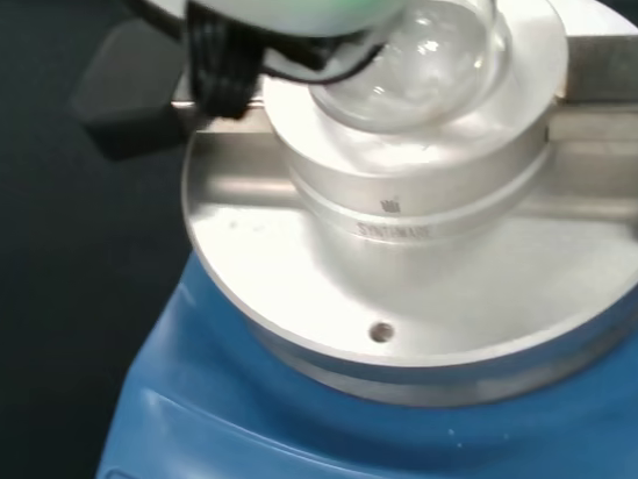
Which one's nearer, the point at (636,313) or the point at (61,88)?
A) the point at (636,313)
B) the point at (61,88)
A) the point at (636,313)
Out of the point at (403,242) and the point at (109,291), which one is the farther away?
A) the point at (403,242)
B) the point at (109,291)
B) the point at (109,291)
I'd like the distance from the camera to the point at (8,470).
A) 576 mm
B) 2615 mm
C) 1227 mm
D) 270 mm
D) 270 mm
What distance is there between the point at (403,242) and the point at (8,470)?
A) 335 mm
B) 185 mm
B) 185 mm
